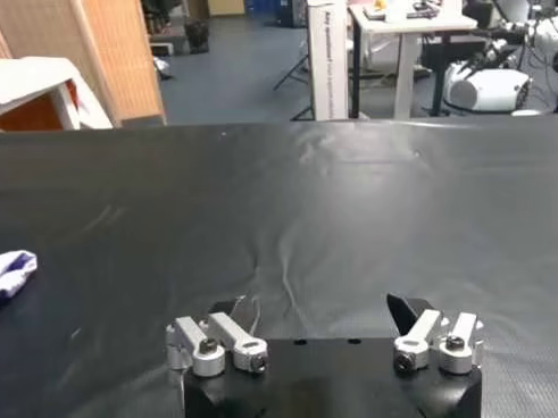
From where the picture was taken, the surface at 58,193 is about 476 millimetres away.
From the look of it, the surface at 83,203 is 453 millimetres from the camera.
In the depth comparison of the surface at 529,70 and the surface at 483,312, the closer one is the surface at 483,312.
